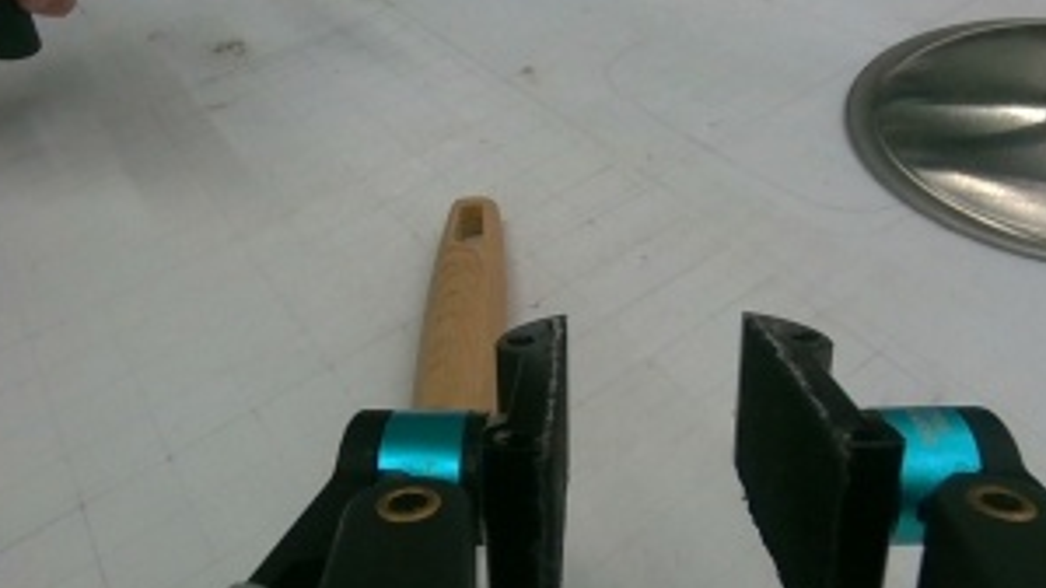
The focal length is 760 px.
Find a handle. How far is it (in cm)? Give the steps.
Location: (463, 309)
Edges: (429, 299), (508, 311)
Size in pixels = sqrt((508 - 429)^2 + (311 - 299)^2) = 80 px
Actual size ≈ 2.3 cm
Depth = focal length * actual size / size in pixels = 760 * 2.3 / 80 = 21.8 cm
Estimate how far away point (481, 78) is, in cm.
32.4
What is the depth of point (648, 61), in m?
0.318
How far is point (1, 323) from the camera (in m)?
0.249
